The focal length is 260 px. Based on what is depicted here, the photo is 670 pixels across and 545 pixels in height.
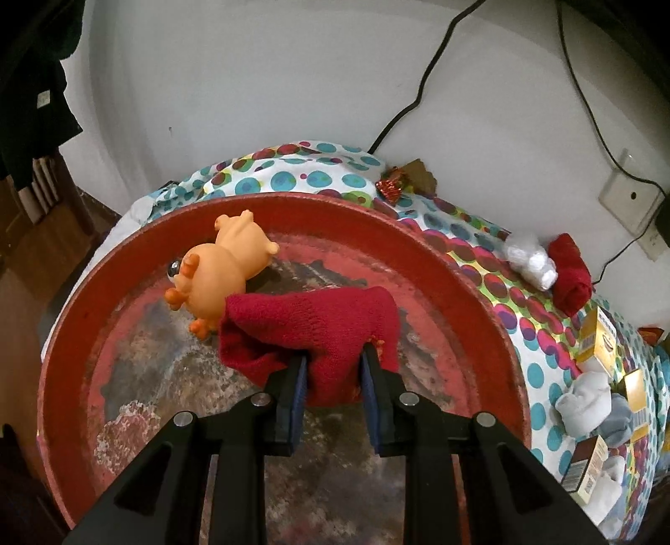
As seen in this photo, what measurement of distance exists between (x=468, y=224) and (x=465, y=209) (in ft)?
0.126

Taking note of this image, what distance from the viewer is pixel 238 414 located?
67 millimetres

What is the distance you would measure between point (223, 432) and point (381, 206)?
24.1 centimetres

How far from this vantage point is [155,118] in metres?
0.396

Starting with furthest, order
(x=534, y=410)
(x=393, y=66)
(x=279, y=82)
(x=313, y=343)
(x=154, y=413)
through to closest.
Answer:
(x=279, y=82)
(x=393, y=66)
(x=534, y=410)
(x=154, y=413)
(x=313, y=343)

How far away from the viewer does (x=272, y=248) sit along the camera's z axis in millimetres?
169

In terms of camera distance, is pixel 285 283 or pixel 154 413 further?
pixel 285 283

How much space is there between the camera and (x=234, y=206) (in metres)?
0.196

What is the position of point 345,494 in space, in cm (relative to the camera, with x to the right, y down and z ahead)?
(0.7, 12.2, 11.4)

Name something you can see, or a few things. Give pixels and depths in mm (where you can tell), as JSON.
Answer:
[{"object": "orange toy animal", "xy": [218, 277], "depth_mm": 140}, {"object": "socket", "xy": [632, 201]}, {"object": "red knitted sock", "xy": [310, 323], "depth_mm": 100}, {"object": "large round red tray", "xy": [71, 336]}]

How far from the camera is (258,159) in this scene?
0.267 metres

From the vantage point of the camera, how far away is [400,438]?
6.4 centimetres

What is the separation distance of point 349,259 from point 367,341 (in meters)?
0.117

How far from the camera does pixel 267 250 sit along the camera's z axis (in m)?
0.169

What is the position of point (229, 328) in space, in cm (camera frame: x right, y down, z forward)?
(-4.8, 2.0, 11.1)

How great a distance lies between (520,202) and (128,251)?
1.381 feet

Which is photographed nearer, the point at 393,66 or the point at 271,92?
the point at 393,66

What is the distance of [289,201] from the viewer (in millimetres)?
203
